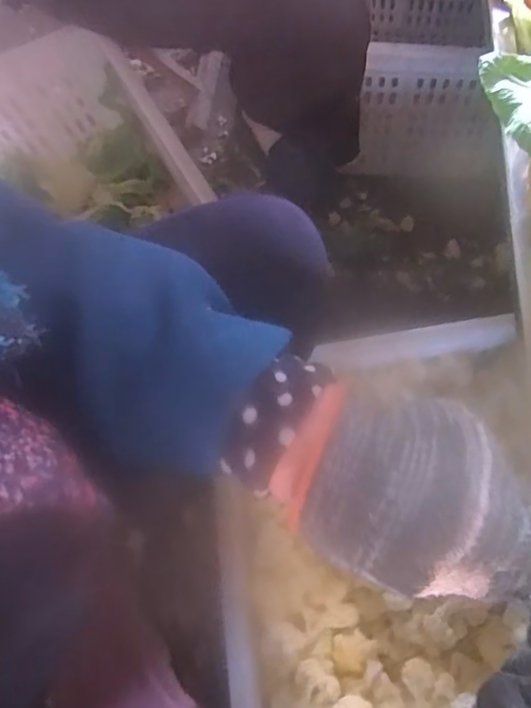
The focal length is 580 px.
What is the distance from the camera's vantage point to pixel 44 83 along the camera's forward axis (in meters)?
0.80

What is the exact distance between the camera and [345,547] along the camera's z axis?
253 mm

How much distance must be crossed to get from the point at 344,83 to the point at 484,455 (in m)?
0.54

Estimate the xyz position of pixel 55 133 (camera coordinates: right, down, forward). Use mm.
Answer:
(-304, -328, 865)

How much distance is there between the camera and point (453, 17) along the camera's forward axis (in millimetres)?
921

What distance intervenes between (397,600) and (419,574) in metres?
0.34

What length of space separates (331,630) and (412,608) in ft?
0.24

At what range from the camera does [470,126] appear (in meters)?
0.78

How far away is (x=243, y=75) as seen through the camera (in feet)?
2.25

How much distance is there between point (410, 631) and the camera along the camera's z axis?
21.36 inches

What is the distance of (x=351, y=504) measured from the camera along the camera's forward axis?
9.79 inches

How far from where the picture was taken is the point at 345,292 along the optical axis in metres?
0.89

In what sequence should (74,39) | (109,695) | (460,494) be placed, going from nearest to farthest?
1. (460,494)
2. (109,695)
3. (74,39)

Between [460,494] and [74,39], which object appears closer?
[460,494]

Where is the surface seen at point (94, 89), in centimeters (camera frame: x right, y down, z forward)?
(-23.5, -37.0, 80.2)

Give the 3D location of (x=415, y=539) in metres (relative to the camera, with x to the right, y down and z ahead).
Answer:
(0.061, 0.073, 0.235)

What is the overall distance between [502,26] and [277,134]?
1.570 ft

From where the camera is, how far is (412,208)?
2.884 feet

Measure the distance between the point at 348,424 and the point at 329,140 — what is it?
620 mm

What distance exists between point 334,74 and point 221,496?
0.47 meters

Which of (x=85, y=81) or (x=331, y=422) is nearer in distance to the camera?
(x=331, y=422)

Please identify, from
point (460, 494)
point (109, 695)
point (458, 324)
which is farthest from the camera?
point (458, 324)

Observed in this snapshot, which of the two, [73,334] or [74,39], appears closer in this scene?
[73,334]
